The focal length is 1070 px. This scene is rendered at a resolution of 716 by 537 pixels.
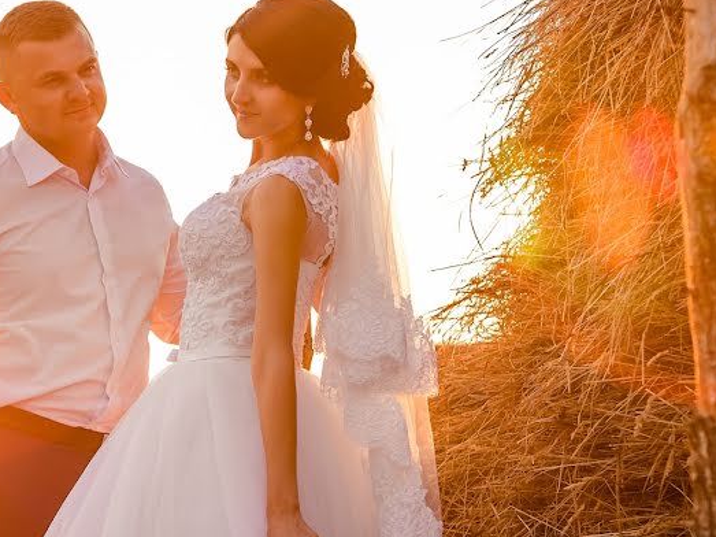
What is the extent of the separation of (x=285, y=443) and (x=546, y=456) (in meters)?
1.08

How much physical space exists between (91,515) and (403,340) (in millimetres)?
1130

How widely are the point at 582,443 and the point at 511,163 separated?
1185mm

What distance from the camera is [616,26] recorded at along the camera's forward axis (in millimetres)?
3734

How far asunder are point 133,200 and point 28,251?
1.76 feet

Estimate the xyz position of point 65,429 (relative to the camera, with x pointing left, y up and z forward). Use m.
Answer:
(1.15, -0.63, 4.10)

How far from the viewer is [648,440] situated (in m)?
3.33

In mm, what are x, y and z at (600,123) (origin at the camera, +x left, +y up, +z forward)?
(-826, 495, 3729)

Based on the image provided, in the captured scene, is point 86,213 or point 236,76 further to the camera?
point 86,213

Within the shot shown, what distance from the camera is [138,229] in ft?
14.4

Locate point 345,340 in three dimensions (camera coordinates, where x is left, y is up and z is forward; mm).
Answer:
(40, -229, 3403)

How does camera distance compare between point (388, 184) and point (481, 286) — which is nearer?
point (388, 184)

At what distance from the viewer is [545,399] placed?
373 cm

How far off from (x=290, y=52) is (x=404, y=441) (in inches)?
50.5

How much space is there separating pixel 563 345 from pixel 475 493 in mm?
632

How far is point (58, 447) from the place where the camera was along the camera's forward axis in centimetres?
408

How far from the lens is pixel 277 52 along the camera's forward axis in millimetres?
3392

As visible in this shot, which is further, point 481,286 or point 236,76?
point 481,286

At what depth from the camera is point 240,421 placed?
3.24 metres

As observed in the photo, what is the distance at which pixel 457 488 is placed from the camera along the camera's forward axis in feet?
13.1

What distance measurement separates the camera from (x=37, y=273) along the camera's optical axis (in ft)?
13.4
